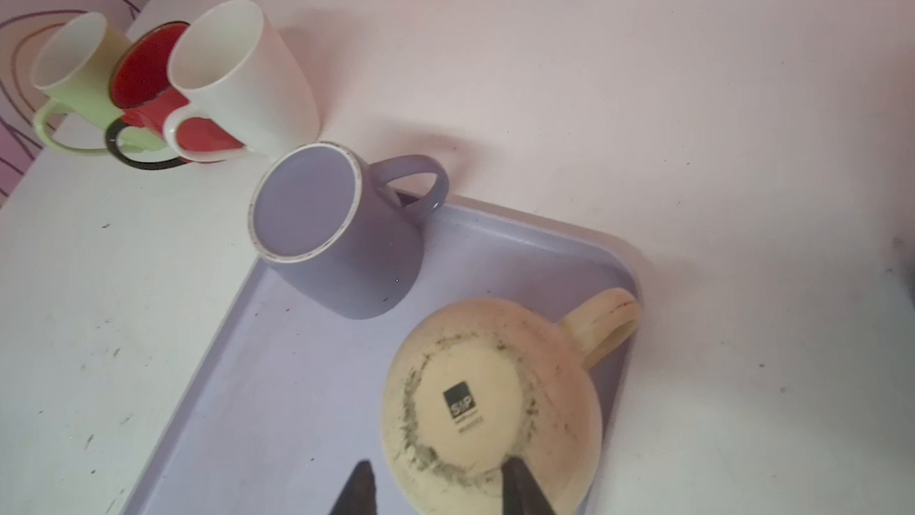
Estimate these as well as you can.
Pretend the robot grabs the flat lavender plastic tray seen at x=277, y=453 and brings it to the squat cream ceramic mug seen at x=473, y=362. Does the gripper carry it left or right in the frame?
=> right
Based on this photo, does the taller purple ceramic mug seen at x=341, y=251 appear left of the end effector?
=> yep
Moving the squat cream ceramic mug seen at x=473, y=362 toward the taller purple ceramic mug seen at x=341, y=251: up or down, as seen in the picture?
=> up
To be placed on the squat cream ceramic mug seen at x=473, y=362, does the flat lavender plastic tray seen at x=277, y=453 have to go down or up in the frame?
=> up
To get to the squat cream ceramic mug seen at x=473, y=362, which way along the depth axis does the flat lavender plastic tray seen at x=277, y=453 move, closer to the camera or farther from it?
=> closer
